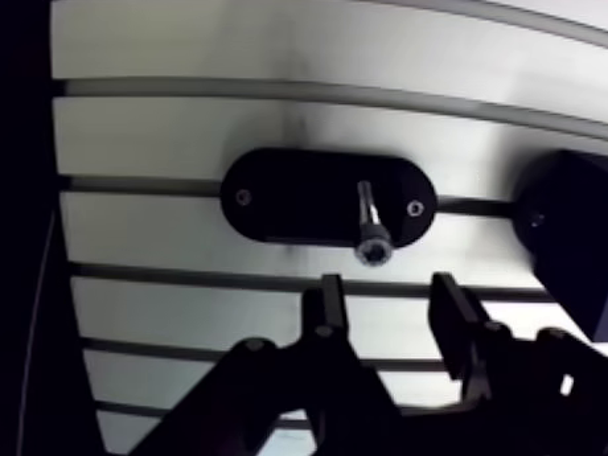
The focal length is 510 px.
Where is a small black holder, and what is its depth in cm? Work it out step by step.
Pixel: (315, 198)
Edges: (221, 198), (433, 215)
Size in the image = sqrt((433 - 221)^2 + (215 - 198)^2) = 213 px
Real size: about 10.2 cm
Distance from the camera = focal length * real size / size in the image = 510 * 10.2 / 213 = 24.4 cm
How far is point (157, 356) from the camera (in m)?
0.288
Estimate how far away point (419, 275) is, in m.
0.266
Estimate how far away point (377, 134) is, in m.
0.237
